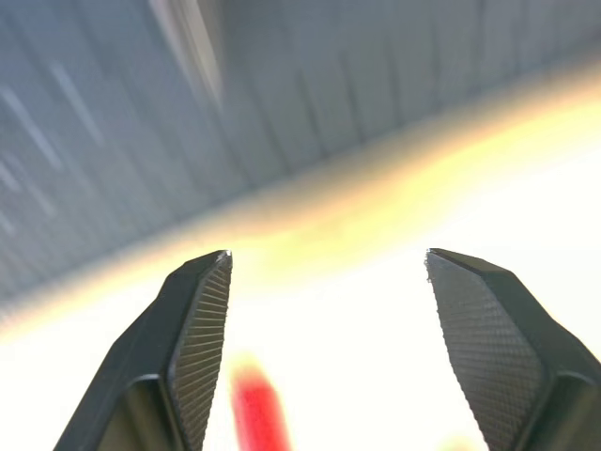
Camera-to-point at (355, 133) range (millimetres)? 228 millimetres
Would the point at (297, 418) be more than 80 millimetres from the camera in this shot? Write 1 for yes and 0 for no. 1
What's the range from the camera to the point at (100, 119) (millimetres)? 183 millimetres
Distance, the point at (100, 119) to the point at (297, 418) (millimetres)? 175 millimetres
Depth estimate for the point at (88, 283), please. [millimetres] 274 millimetres
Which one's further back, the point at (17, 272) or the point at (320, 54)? The point at (17, 272)
